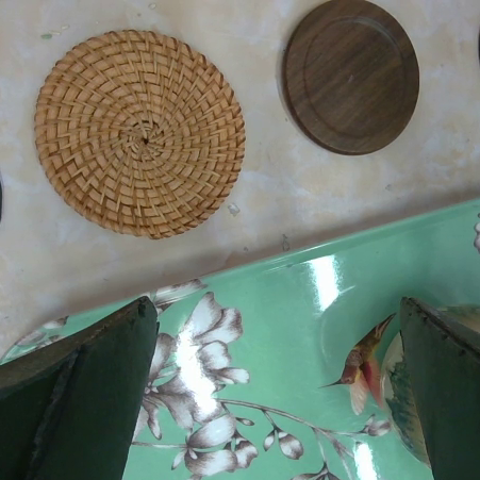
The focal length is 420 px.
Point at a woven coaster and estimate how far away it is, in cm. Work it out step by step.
Pixel: (138, 119)
Edge pixels: (44, 85), (234, 180)
Size in the image = √((234 − 44)² + (180 − 85)²) = 212 px
Actual size ≈ 10.6 cm
Distance from the camera = focal length × actual size ÷ size in the image = 420 × 10.6 ÷ 212 = 21.0 cm
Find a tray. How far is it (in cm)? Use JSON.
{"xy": [268, 329], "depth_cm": 25.7}
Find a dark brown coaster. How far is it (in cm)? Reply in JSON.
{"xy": [349, 66], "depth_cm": 24.6}
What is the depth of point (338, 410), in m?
0.28
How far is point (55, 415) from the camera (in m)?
0.08
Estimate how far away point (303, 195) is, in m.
0.26
